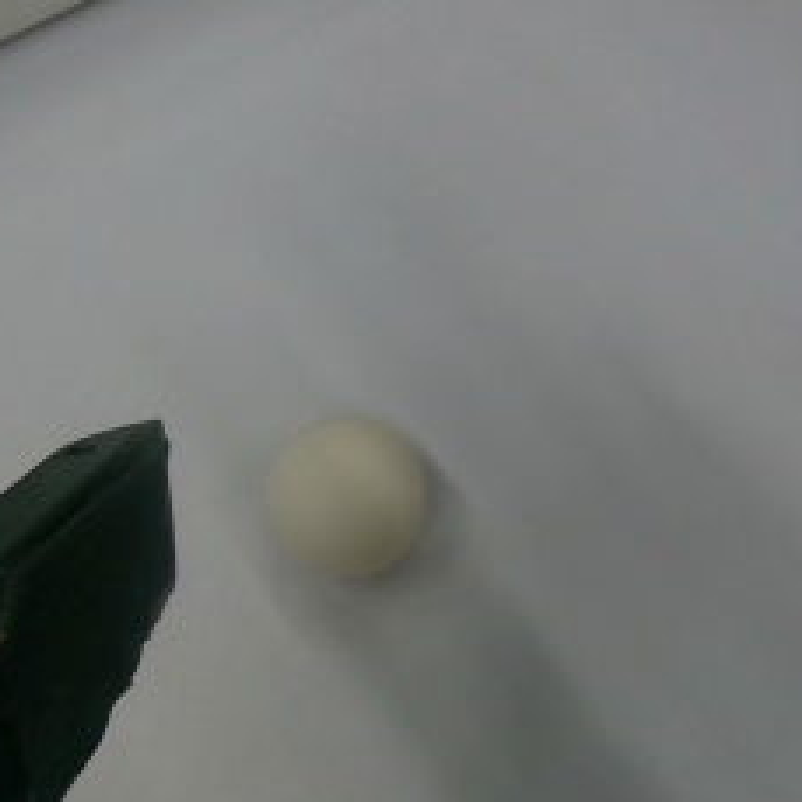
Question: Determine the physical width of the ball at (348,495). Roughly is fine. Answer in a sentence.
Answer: The breadth of the ball at (348,495) is about 39 mm.

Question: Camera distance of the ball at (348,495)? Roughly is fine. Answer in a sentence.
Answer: From the lens, the ball at (348,495) is about 175 mm away.

